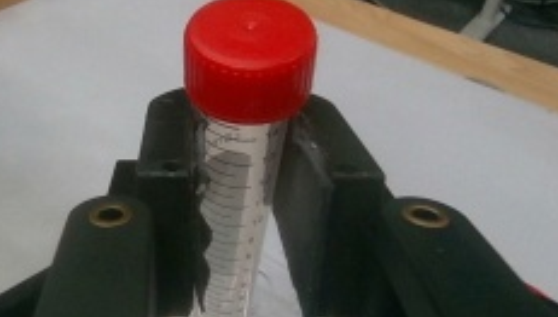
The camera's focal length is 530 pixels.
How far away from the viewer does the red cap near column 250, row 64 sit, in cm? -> 6.5cm
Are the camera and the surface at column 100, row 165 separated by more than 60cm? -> no
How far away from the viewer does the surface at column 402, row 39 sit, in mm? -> 497mm
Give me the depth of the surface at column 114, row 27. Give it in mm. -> 430mm
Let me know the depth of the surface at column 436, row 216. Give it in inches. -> 2.9in
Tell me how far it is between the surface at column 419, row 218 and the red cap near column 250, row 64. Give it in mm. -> 30mm
